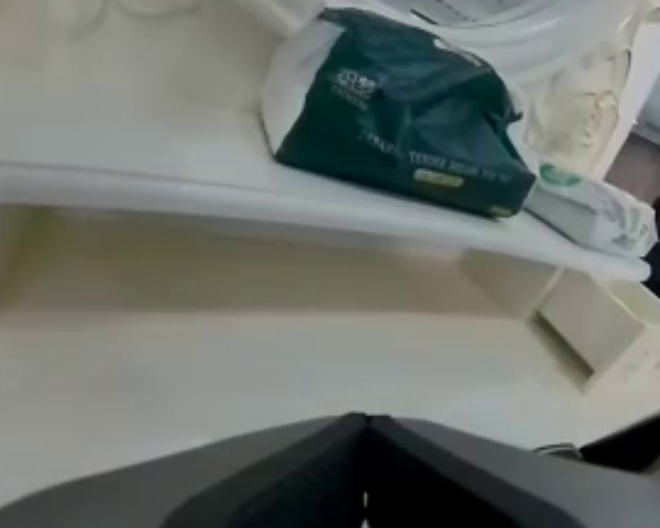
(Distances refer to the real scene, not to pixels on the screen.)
Work out how far pixel (94, 375) is from pixel (255, 521).

Approx. 0.117 metres

Pixel (101, 355) from pixel (177, 57), distance?

Approx. 0.161 metres

Let me know the depth of pixel (101, 355).

Approx. 0.153 metres

Next: pixel (233, 52) or pixel (255, 521), which is closer to the camera?

Pixel (255, 521)

How far away from the viewer does pixel (385, 353) sit?

Approx. 0.224 metres

Compared with pixel (468, 189), is pixel (94, 375) closer to the camera? Write 1 for yes and 0 for no.

1

Depth reading at pixel (177, 57)?

Approx. 0.185 metres

